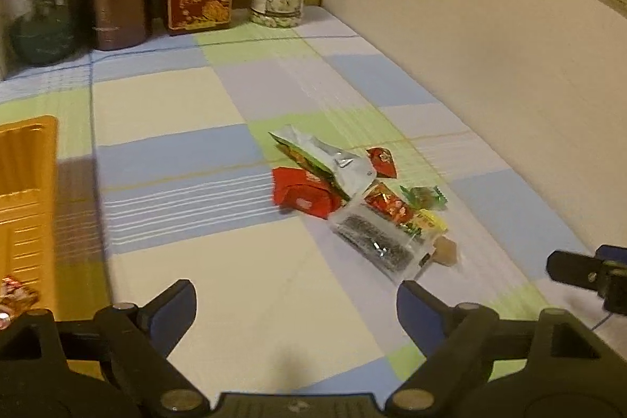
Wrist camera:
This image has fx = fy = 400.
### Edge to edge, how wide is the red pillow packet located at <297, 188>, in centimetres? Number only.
3.5

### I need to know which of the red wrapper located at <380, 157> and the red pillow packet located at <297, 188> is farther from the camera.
red wrapper

